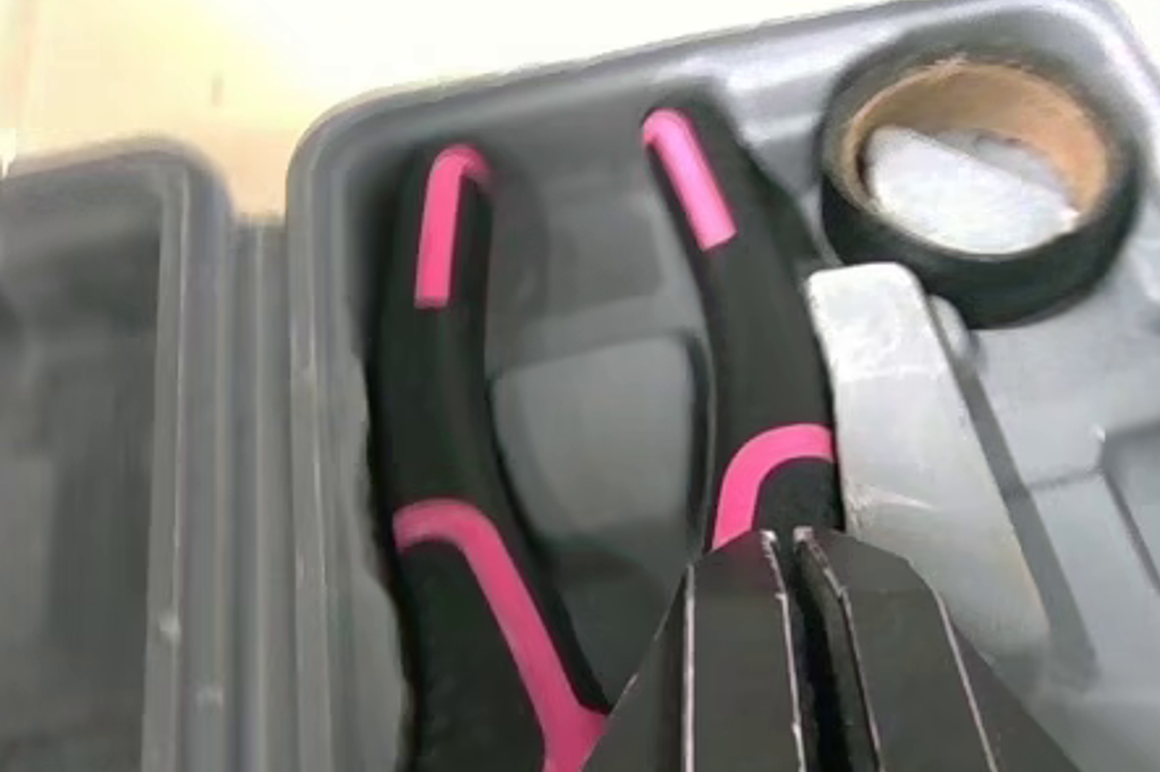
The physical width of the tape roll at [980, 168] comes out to 41 mm.
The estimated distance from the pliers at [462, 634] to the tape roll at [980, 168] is 89 mm.
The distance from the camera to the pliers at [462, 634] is 106 mm.
